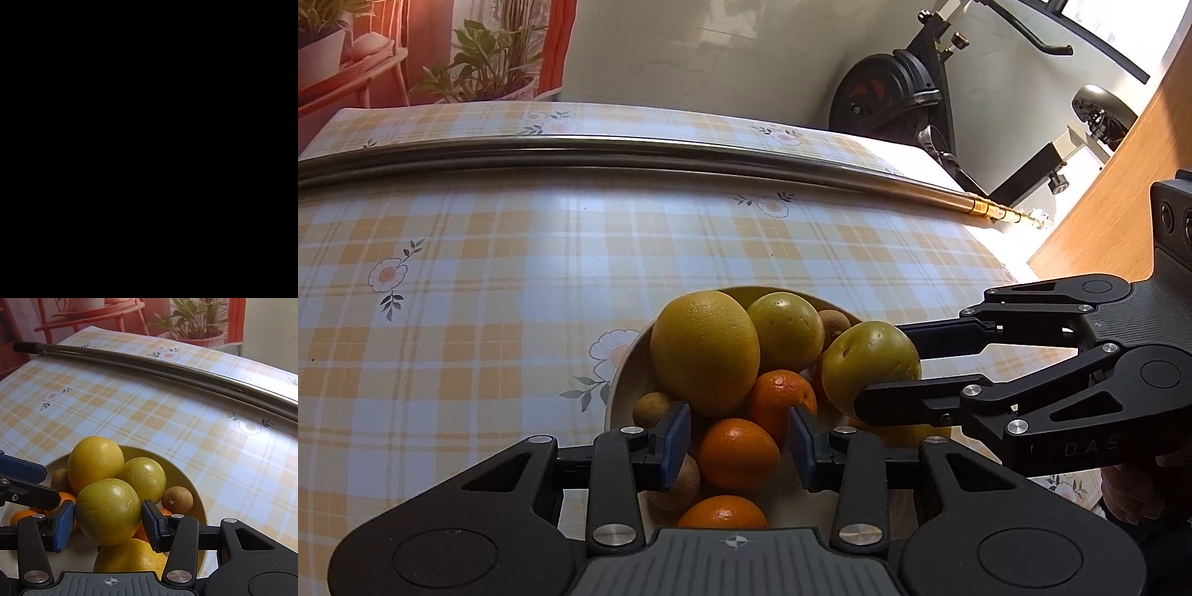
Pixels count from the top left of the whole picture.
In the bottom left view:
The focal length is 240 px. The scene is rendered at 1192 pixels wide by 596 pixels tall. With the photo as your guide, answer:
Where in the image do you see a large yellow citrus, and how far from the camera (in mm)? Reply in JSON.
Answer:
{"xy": [95, 461], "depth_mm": 217}

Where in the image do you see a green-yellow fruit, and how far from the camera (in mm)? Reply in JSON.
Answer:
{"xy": [108, 510], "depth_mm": 130}

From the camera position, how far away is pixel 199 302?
0.91 metres

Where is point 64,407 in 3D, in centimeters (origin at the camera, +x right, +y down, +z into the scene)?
(-13.3, -6.4, 36.7)

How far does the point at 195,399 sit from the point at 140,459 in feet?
0.55

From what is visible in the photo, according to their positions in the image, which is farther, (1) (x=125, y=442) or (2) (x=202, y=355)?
(2) (x=202, y=355)

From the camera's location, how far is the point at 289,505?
0.22m

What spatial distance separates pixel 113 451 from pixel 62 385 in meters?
0.25

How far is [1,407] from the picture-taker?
0.40 metres

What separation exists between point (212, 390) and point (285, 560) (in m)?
0.31

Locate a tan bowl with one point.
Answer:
(188, 478)

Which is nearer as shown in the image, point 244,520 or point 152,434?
point 244,520

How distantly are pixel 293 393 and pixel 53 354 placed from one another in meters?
0.50

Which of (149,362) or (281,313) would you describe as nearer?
(149,362)

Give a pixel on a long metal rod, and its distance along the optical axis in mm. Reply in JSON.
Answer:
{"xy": [184, 370], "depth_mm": 358}

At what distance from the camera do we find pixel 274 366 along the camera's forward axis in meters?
1.25

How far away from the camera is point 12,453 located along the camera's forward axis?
30.8 centimetres

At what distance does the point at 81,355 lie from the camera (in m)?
0.46

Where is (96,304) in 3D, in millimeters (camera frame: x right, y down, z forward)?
(-185, -566, 828)

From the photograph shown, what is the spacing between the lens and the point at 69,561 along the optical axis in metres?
0.20

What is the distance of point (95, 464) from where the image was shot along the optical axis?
0.711ft
